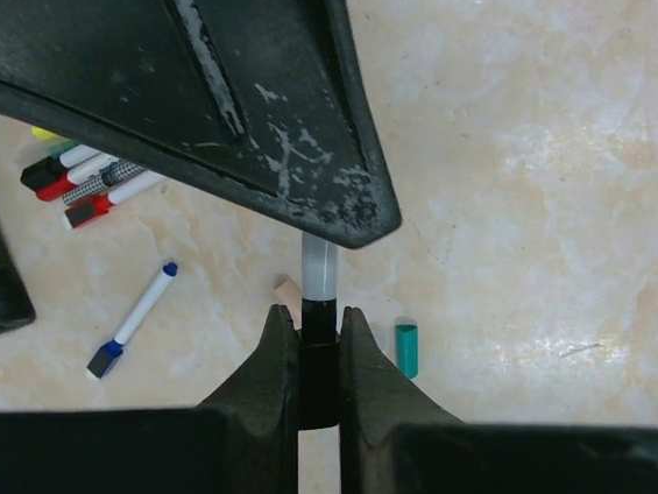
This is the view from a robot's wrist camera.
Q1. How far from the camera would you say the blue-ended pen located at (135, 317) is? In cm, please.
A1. 33.1

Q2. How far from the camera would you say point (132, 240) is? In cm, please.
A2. 32.9

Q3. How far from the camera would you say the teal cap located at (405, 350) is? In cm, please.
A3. 28.9

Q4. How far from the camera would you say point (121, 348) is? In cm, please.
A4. 34.4

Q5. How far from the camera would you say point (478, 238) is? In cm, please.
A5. 27.5

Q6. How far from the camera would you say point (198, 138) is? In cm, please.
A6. 8.2

